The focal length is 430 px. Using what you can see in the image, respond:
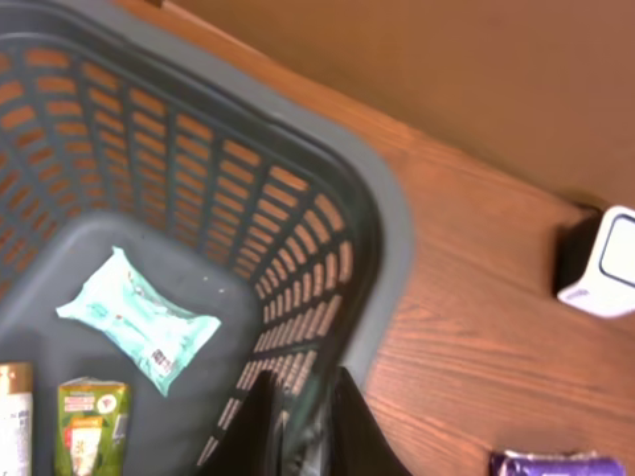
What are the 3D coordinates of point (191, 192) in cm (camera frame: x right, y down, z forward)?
(-10.4, -3.7, 34.6)

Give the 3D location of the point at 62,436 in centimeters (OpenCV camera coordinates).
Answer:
(-19.8, 15.4, 31.9)

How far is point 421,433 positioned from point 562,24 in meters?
0.469

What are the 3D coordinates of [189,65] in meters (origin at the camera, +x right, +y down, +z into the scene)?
(-0.071, -0.096, 0.235)

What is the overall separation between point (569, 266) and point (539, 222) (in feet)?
0.257

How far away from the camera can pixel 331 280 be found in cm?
29.0

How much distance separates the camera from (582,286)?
55.7cm

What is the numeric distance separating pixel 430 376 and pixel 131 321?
13.41 inches

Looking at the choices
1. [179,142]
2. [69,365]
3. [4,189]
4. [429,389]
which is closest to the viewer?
[179,142]

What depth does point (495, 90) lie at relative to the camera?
56.1cm

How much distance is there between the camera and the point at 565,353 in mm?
573

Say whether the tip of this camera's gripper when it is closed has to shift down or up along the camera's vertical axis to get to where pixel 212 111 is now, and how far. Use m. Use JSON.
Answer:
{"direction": "up", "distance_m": 0.110}

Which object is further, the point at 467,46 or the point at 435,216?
the point at 435,216

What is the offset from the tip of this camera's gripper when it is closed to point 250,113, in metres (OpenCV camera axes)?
(-0.032, -0.105, 0.149)

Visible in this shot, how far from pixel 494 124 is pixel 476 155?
0.057 m

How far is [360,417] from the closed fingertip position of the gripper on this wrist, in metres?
0.027

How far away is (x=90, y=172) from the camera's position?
37.2cm

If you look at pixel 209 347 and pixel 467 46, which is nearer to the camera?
pixel 209 347

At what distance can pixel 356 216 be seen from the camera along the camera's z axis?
253 mm

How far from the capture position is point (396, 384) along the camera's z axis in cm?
49.9

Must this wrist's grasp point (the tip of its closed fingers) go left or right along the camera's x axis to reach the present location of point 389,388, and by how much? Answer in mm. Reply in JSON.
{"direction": "right", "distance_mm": 88}

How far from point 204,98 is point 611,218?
539 millimetres

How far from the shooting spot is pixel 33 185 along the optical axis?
33.9 cm

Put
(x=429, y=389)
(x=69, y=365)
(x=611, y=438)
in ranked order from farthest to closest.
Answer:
(x=611, y=438)
(x=429, y=389)
(x=69, y=365)

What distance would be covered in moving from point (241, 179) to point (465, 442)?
40.4cm

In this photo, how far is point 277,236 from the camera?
344 mm
